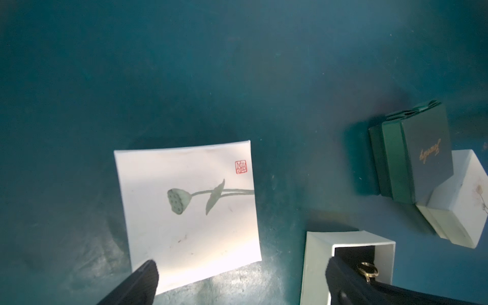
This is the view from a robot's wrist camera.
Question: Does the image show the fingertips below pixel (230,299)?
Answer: No

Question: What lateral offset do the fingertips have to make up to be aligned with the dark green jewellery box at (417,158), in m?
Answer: Right by 0.181 m

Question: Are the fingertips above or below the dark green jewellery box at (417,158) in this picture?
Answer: Below

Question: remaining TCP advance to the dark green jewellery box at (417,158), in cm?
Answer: 9.6 cm

